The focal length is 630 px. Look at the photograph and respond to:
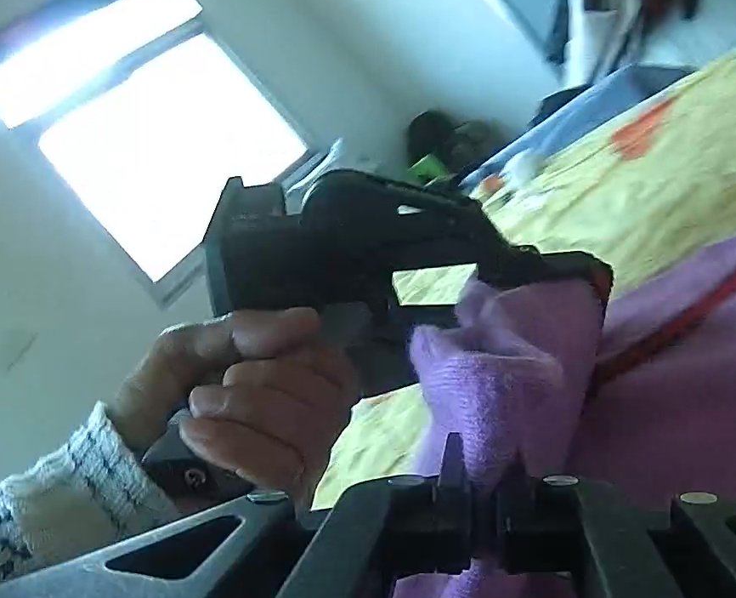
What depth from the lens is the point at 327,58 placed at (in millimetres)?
3195

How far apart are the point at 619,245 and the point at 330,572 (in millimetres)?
418

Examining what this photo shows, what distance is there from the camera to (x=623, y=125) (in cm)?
70.2

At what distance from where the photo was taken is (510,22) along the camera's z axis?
263.1 cm

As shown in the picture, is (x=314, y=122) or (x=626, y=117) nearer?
(x=626, y=117)

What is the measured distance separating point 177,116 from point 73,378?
1253mm

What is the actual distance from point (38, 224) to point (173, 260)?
0.59 metres

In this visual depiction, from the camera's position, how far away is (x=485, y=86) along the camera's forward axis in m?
2.94

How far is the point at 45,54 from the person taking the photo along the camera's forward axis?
248.7 cm

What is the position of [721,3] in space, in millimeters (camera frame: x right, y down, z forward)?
(1025, -904, 1547)

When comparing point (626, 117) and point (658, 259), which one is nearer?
point (658, 259)

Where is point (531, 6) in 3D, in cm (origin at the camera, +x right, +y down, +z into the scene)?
(66.4, -126.8, 247.7)

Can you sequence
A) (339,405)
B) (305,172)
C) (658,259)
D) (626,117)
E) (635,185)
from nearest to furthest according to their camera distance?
1. (339,405)
2. (658,259)
3. (635,185)
4. (626,117)
5. (305,172)

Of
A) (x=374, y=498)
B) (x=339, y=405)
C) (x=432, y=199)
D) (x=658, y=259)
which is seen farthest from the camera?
(x=658, y=259)

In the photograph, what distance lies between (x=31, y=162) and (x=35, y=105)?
0.29 metres

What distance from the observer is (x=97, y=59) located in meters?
2.62

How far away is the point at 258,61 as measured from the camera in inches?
118.10

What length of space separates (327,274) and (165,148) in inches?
102.11

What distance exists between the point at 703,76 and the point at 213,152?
2.44 meters

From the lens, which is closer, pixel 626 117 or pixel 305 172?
pixel 626 117

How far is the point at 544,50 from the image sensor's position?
2425 mm

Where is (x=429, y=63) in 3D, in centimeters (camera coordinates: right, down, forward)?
(28.1, -118.4, 304.7)

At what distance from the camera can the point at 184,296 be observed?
8.187ft
